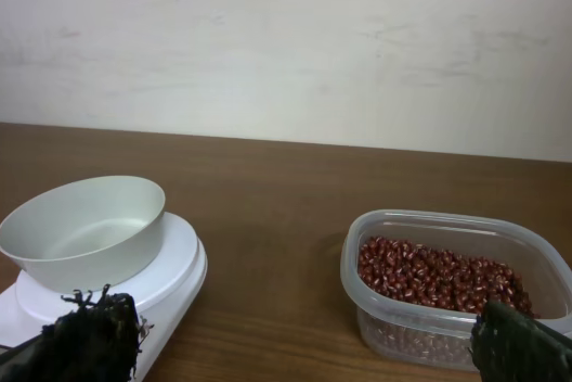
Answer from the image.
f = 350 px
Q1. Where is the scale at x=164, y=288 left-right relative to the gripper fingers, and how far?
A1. 11.8 cm left

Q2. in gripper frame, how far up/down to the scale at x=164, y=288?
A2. 11.9 cm down

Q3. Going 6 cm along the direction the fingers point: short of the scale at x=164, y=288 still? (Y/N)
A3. Y

